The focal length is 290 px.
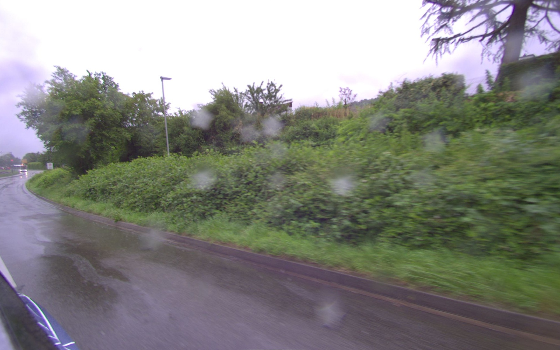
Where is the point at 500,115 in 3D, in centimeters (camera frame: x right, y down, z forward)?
(815, -208, 1053)

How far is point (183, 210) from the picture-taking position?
8.87m

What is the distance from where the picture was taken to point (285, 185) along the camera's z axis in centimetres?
703

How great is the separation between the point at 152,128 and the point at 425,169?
27.4m

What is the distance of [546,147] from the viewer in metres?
4.23

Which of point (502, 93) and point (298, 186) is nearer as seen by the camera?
point (298, 186)

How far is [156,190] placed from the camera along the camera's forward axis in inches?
382

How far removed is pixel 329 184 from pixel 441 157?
7.59ft

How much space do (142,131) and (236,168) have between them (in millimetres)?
21376

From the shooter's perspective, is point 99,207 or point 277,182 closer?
point 277,182

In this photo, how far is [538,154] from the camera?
4.28 meters

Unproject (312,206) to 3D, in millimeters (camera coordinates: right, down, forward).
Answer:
(727, 630, 5744)

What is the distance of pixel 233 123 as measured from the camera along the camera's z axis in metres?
18.5

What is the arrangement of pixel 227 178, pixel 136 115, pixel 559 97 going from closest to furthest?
pixel 227 178
pixel 559 97
pixel 136 115

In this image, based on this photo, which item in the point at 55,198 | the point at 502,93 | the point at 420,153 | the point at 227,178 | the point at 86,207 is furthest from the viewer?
the point at 55,198

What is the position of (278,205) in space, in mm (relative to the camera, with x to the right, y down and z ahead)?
(58, 617, 5865)

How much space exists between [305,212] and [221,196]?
2618mm

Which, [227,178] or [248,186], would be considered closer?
[248,186]

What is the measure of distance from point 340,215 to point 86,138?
71.0 ft

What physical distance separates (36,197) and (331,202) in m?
27.2

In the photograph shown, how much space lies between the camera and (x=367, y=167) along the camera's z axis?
20.5ft

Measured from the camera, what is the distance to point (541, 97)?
928 cm

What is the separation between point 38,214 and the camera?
42.7ft
